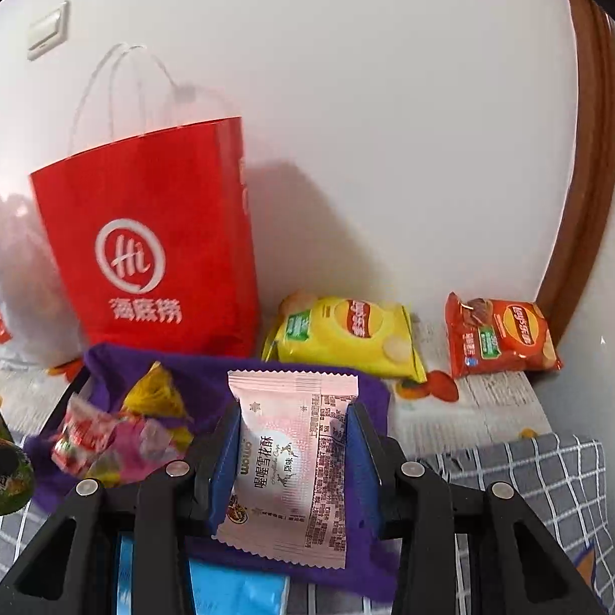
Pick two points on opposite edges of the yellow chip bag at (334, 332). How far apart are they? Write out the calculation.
True size ≈ 16.4 cm
Edges: (277, 324), (412, 343)
Size in the image = √((412 − 277)² + (343 − 324)²) = 136 px
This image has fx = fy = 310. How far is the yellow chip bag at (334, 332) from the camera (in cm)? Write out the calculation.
Distance from the camera = focal length × true size / size in the image = 310 × 16.4 / 136 = 37.4 cm
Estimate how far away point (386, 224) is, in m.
0.370
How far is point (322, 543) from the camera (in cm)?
9.5
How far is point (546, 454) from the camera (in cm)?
24.4
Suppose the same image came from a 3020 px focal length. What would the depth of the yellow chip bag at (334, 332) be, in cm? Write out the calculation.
Distance from the camera = focal length × true size / size in the image = 3020 × 16.4 / 136 = 364.2 cm
